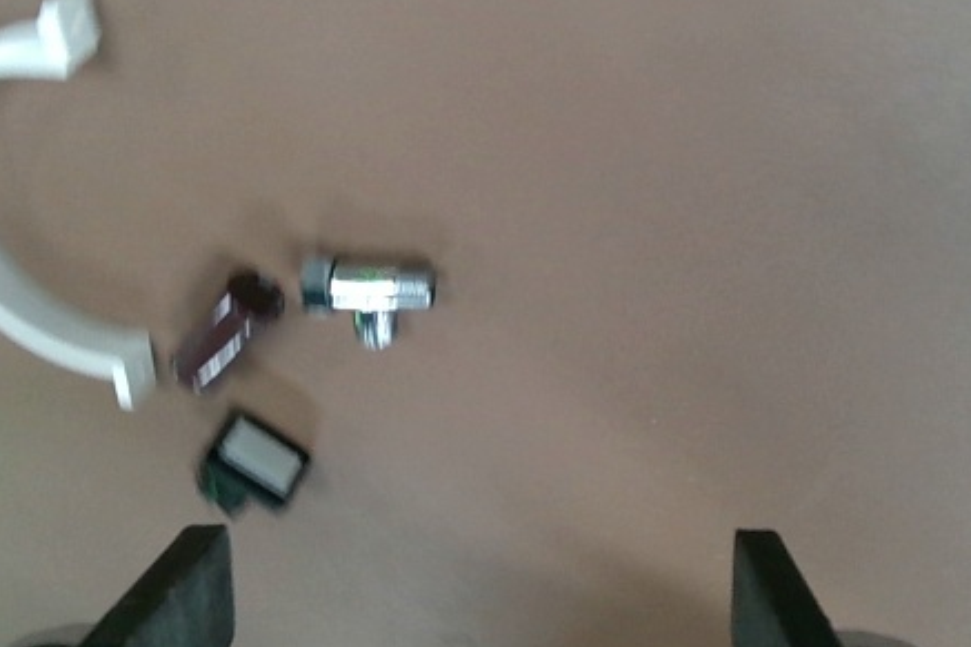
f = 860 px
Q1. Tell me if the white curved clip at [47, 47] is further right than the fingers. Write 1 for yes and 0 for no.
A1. 0

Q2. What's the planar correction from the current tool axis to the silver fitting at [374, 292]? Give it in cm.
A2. left 6.1cm, up 2.6cm

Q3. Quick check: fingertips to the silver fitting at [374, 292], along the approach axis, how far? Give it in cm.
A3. 21.5cm

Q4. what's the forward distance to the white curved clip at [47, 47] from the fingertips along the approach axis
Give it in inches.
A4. 7.1in

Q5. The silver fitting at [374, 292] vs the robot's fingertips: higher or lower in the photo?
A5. higher

